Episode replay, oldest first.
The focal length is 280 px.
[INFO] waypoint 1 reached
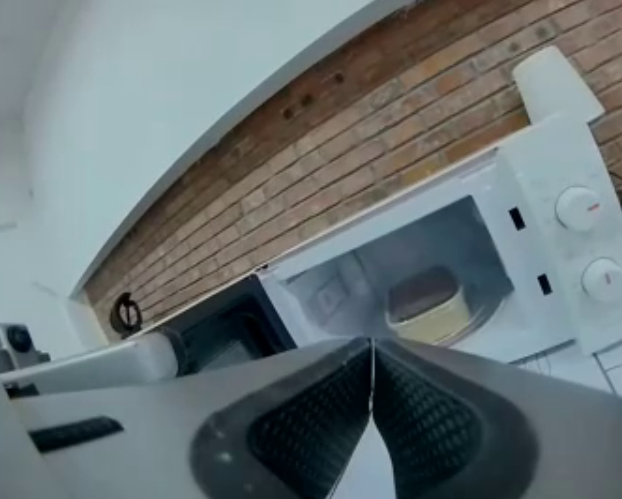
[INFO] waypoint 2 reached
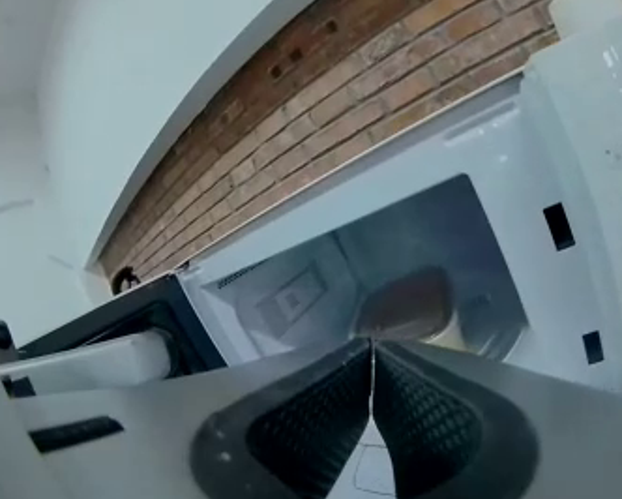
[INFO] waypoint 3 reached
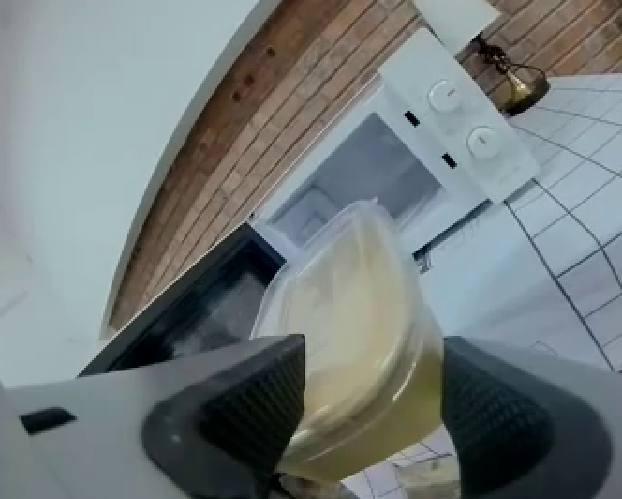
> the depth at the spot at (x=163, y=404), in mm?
approximately 66 millimetres
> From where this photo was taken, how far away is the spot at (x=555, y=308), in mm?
approximately 212 millimetres
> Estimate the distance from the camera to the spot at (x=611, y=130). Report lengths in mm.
approximately 209 millimetres
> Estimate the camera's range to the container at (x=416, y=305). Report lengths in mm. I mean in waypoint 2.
approximately 286 millimetres
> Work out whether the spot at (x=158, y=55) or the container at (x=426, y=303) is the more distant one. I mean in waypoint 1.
the spot at (x=158, y=55)
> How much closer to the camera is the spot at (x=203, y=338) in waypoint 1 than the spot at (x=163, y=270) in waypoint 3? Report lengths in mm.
1240 millimetres
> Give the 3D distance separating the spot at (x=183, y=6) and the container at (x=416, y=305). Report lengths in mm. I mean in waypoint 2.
approximately 927 millimetres
